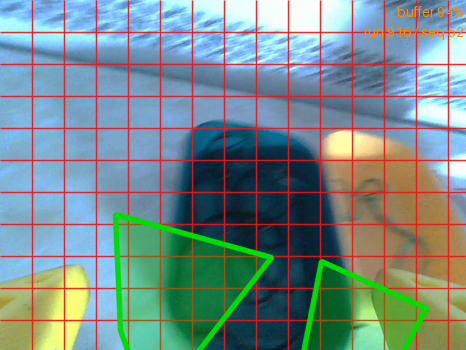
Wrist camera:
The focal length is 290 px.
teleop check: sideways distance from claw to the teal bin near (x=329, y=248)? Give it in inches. 4.0 inches to the right.
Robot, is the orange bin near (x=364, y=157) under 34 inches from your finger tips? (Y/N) Y.
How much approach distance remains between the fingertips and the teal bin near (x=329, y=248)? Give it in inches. ~6.3 inches.
